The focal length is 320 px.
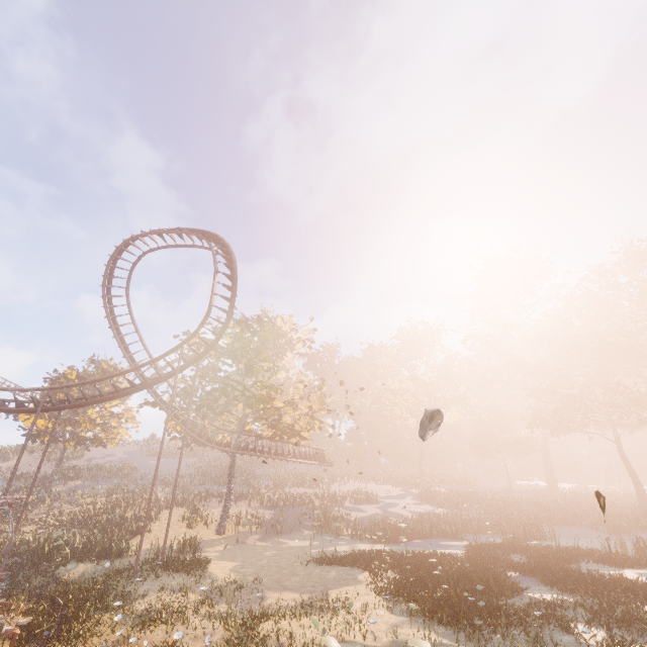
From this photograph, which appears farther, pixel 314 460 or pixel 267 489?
pixel 267 489

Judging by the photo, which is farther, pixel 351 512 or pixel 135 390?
pixel 351 512

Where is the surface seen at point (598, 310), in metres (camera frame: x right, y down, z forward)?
(39.44, -1.81, 46.31)

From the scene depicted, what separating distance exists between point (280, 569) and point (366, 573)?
463 cm

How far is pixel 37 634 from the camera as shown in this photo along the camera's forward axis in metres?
10.1

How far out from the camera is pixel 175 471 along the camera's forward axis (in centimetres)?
5109

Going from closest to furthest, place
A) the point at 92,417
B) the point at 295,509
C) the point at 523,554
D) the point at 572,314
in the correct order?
the point at 523,554 → the point at 295,509 → the point at 92,417 → the point at 572,314

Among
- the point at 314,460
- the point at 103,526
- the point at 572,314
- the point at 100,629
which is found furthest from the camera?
the point at 572,314

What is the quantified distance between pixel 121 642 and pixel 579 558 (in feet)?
71.3

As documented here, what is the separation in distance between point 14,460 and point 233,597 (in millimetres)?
58805

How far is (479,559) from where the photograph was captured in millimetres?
17375

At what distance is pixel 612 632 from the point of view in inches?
315

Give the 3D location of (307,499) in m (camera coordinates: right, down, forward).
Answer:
(-1.90, 21.37, 39.19)

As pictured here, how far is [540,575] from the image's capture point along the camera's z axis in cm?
1461

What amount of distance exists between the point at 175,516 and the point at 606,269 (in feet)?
206

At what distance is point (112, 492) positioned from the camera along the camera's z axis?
38.6 metres

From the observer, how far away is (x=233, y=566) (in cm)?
1755

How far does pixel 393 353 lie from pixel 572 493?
104 ft

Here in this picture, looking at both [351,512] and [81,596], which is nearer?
[81,596]

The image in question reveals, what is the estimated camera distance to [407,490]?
4506cm

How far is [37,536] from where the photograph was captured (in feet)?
80.2

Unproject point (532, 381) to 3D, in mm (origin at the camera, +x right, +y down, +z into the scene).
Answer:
(32810, 9136, 50844)

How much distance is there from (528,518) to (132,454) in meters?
64.5
